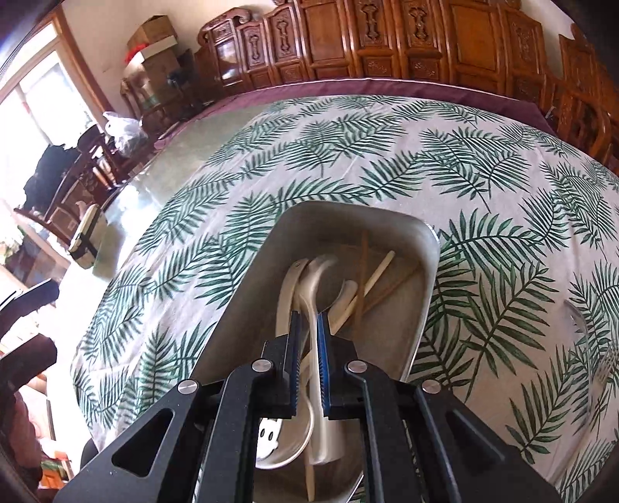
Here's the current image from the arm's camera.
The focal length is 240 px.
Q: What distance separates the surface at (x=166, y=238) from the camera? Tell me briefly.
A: Roughly 31.5 cm.
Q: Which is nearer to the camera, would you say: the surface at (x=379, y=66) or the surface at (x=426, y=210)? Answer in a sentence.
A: It looks like the surface at (x=426, y=210) is nearer.
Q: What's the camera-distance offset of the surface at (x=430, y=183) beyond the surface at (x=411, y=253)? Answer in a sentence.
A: The surface at (x=430, y=183) sits 5.9 cm further back.
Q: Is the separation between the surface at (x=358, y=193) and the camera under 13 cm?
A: no
